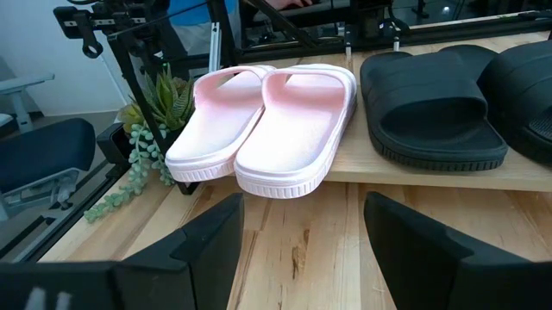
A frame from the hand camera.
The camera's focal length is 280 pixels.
The shelf located at 431,178 and the spot at pixel 276,124: which is further from the camera? Reply in plain English. The spot at pixel 276,124 lies farther out.
The spot at pixel 164,186 and the spot at pixel 447,192: which is further from the camera? Reply in plain English. The spot at pixel 164,186 lies farther out.
The spot at pixel 107,240 and the spot at pixel 190,178: which is further from the camera? Reply in plain English. The spot at pixel 107,240 lies farther out.
The spot at pixel 350,206 and the spot at pixel 291,44: which is further from the camera? Reply in plain English. The spot at pixel 291,44 lies farther out.
Quick check: how far is the spot at pixel 291,44 from the shelf located at 431,178? Reply in plain English. Straight line: 24.1in.
